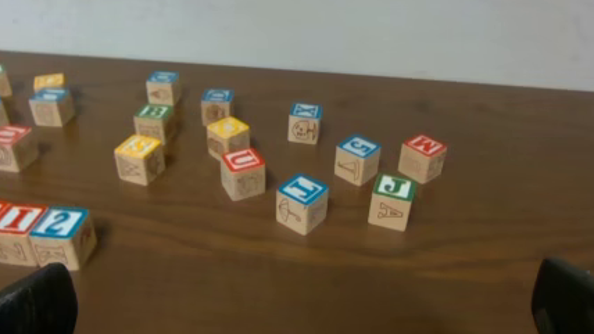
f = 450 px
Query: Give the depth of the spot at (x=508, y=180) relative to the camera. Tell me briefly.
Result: The spot at (x=508, y=180) is at a depth of 16.5 in.
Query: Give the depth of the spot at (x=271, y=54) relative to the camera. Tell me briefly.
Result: The spot at (x=271, y=54) is at a depth of 24.0 in.
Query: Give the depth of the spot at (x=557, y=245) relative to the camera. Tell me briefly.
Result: The spot at (x=557, y=245) is at a depth of 13.8 in.
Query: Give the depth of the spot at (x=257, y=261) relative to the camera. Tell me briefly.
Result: The spot at (x=257, y=261) is at a depth of 12.9 in.
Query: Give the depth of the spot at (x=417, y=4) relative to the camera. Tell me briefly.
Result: The spot at (x=417, y=4) is at a depth of 21.9 in.
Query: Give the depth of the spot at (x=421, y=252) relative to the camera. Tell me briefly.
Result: The spot at (x=421, y=252) is at a depth of 13.4 in.
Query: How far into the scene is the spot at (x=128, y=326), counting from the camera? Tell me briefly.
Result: The spot at (x=128, y=326) has a depth from the camera of 11.0 in.
